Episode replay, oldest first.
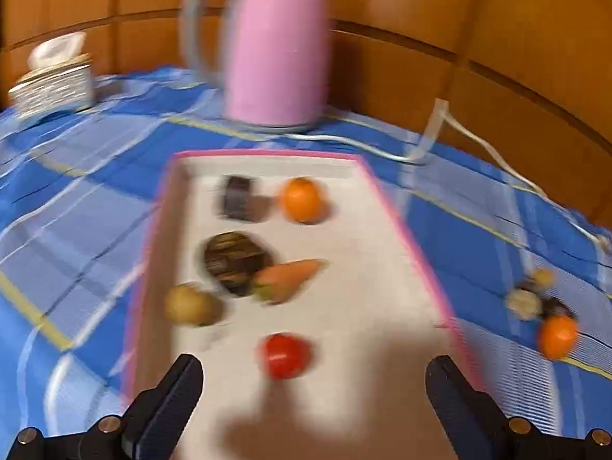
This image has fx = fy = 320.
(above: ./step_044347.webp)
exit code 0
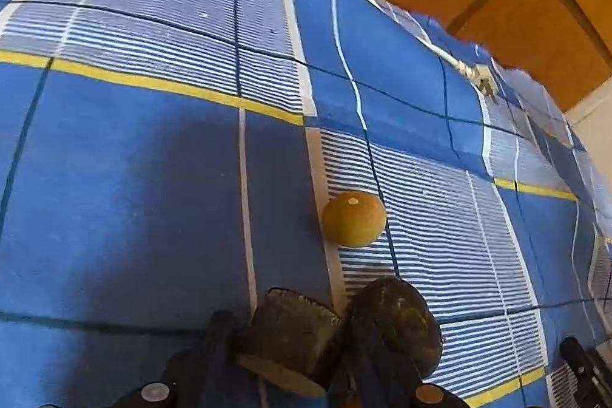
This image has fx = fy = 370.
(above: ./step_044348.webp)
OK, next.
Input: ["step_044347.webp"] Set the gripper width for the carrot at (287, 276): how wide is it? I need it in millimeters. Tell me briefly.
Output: I'd estimate 23 mm.
